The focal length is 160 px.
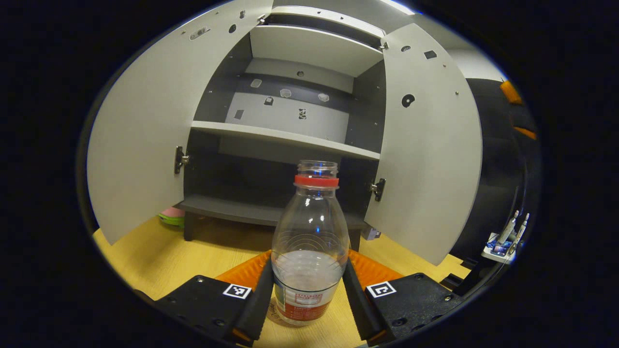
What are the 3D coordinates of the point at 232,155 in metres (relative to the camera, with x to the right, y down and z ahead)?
(-0.269, -0.082, 0.498)

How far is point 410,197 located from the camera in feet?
0.84

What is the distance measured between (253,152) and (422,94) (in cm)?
53.6

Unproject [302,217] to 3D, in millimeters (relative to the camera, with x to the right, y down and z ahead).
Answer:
(-4, 31, 100)

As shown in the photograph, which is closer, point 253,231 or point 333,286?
point 333,286

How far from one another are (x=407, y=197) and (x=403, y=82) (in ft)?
1.07

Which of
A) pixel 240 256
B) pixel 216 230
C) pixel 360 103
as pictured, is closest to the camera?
pixel 240 256

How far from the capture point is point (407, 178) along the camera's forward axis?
0.27 meters

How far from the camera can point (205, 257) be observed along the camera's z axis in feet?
0.84

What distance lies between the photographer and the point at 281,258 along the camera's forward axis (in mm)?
99

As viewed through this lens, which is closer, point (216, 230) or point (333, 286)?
point (333, 286)

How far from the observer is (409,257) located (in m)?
0.36

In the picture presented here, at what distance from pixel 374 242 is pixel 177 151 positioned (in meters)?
0.62

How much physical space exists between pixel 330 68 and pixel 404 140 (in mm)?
527

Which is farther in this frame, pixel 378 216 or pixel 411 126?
pixel 378 216

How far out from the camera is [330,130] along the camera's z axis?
1.954 feet

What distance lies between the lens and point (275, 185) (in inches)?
22.29

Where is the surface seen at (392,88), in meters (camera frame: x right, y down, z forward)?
(0.234, -0.279, 0.317)

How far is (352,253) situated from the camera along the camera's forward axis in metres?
0.12

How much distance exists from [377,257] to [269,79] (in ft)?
2.70

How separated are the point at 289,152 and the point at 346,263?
478 millimetres

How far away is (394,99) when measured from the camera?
31.2 cm

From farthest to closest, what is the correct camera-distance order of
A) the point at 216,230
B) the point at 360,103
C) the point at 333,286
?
the point at 360,103, the point at 216,230, the point at 333,286
